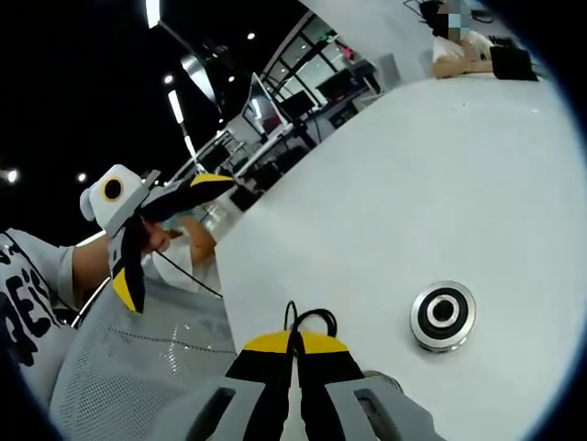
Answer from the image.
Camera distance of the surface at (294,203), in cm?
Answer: ~36.6 cm
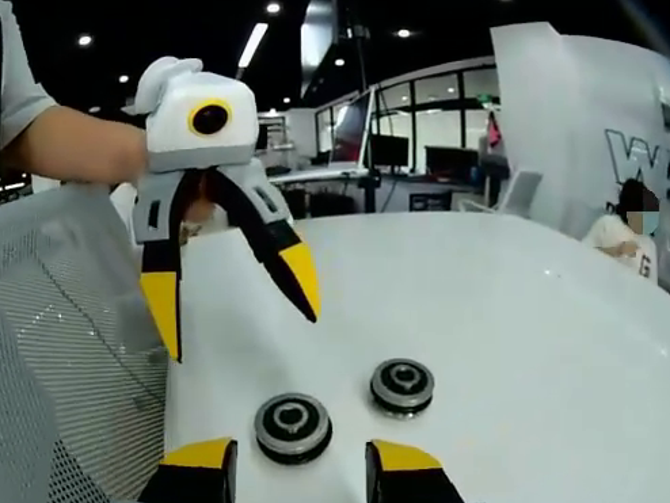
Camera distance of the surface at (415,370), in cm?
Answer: ~17.1 cm
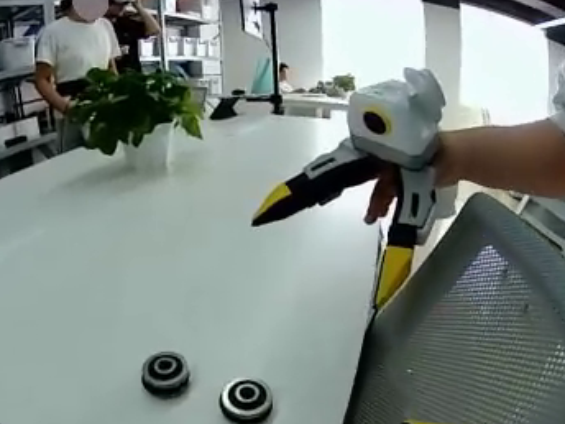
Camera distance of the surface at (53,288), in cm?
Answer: ~39.0 cm
